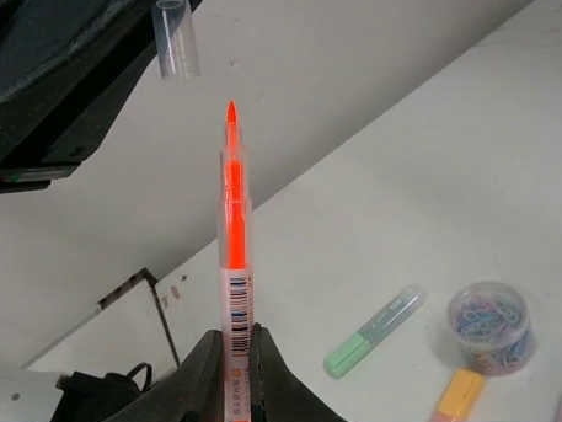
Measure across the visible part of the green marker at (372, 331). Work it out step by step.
Real size ≈ 12.0 cm
Edge pixels: (327, 372), (420, 289)
Size in pixels = sqrt((420 - 327)^2 + (372 - 289)^2) = 125 px
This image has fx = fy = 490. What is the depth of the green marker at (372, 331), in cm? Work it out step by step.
Distance = focal length * real size / size in pixels = 490 * 12.0 / 125 = 47.0 cm
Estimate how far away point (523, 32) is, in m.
0.638
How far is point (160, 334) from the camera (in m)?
0.636
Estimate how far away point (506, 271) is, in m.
0.445
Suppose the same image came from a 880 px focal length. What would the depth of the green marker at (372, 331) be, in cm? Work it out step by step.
Distance = focal length * real size / size in pixels = 880 * 12.0 / 125 = 84.5 cm
